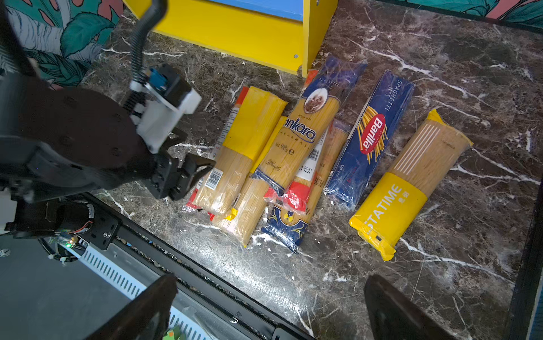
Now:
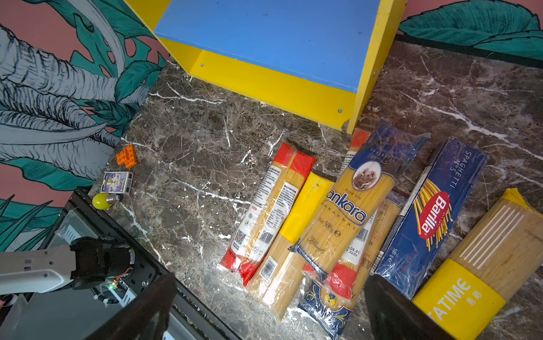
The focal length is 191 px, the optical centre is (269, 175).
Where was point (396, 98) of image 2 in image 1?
[344, 44]
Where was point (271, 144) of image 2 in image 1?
[233, 91]
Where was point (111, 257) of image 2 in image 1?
[65, 212]
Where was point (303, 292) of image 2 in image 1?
[266, 220]
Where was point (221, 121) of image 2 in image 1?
[182, 73]
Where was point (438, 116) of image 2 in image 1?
[378, 58]
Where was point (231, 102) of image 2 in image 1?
[192, 54]
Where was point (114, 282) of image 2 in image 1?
[71, 240]
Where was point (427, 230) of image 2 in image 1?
[367, 146]
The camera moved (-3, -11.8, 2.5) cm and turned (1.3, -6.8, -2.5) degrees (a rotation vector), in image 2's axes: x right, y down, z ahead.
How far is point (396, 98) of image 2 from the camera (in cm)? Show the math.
In image 1: (344, 44)
Lens distortion: small, but non-square pixels can throw off triangulation
Depth ≈ 41.5 cm
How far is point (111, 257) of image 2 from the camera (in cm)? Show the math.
In image 1: (65, 212)
Lens distortion: small
Without the rotation = (65, 212) rotated by (-1.3, 6.8, 2.5) degrees = (106, 205)
Shift in y = 205 − 257 = -52 px
Pixels from centre = 205 − 175 = 30 px
Depth = (focal length × move down − pixels from centre × move ahead) / shift = (191 × (-11.8) − 30 × 2.5) / (-52) = (-2253.8 − 75) / (-52) = -2328.8 / (-52) = 44.8 cm
